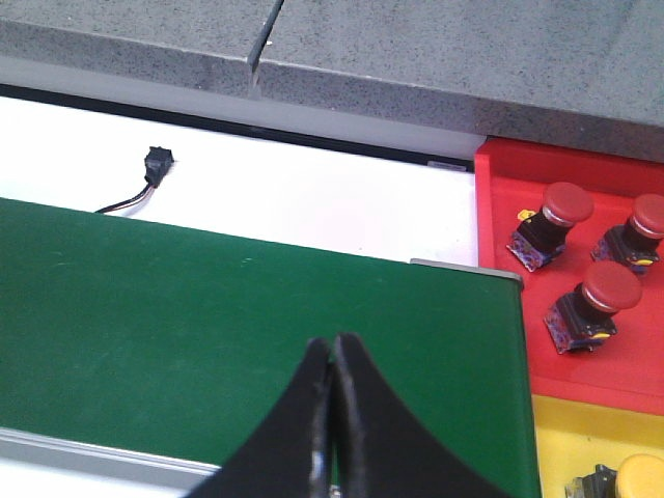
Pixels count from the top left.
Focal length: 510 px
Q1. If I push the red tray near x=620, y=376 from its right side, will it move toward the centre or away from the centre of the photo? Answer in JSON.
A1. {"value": "toward the centre"}

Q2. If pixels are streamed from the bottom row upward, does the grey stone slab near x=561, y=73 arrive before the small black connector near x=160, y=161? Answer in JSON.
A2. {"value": "no"}

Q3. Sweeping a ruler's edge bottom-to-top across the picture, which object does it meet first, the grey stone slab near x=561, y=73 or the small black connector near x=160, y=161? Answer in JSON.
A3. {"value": "the small black connector"}

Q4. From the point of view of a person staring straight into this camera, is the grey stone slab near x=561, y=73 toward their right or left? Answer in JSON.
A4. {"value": "left"}

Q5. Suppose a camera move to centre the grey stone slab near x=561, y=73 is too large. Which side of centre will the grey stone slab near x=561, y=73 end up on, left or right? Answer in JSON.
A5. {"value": "left"}

